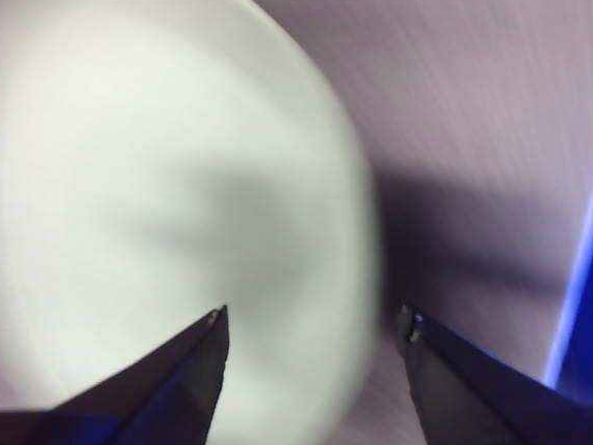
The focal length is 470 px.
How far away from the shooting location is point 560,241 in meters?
0.157

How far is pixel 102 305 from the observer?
0.229 m

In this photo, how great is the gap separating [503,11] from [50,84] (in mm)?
194

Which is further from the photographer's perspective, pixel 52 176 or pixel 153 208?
pixel 52 176

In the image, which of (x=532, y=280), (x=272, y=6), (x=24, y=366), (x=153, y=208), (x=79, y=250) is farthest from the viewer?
(x=24, y=366)

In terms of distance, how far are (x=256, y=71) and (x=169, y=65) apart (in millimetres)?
38

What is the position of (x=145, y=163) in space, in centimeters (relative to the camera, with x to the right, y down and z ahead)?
(-6.5, -2.6, 20.7)

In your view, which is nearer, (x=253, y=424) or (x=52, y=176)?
(x=253, y=424)

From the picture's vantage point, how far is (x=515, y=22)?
153mm

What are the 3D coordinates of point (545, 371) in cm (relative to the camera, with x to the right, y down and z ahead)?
(8.7, 5.2, 16.1)

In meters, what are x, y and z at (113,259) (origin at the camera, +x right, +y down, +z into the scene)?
(-0.085, 0.017, 0.222)

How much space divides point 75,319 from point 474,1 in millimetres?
225

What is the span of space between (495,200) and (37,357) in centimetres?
24.0

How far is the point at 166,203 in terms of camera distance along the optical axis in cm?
20.5

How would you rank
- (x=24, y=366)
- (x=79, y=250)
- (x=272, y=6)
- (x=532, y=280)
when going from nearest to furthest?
1. (x=532, y=280)
2. (x=272, y=6)
3. (x=79, y=250)
4. (x=24, y=366)

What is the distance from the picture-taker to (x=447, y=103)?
0.547ft

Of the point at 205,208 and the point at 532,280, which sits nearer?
the point at 532,280

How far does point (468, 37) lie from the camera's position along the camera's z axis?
0.160m

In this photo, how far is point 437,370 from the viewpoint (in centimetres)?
9.0

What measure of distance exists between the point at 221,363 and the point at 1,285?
21.4 centimetres

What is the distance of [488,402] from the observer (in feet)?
0.227

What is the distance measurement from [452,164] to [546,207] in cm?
3.4

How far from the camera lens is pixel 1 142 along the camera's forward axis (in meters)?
0.241
